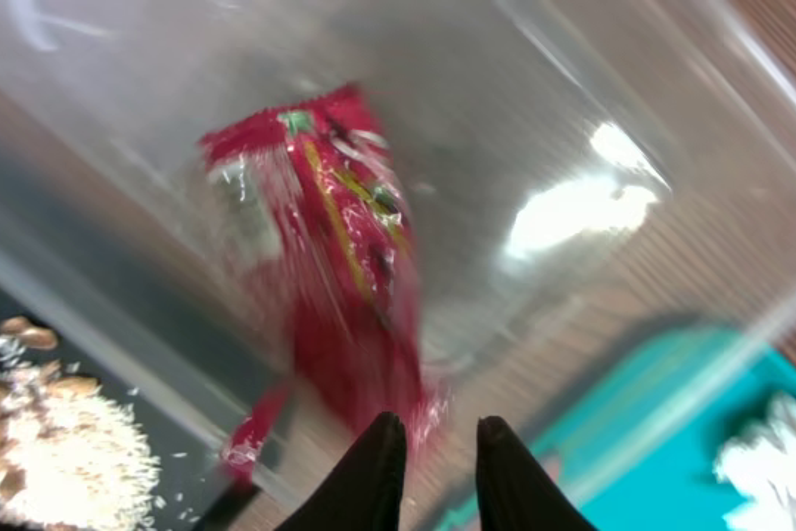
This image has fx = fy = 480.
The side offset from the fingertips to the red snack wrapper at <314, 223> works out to 5.5 cm to the left.
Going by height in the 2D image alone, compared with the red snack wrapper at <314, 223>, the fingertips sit lower.
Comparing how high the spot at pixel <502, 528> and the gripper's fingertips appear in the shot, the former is lower.
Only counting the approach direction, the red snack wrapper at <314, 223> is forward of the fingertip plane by 12.2 cm.
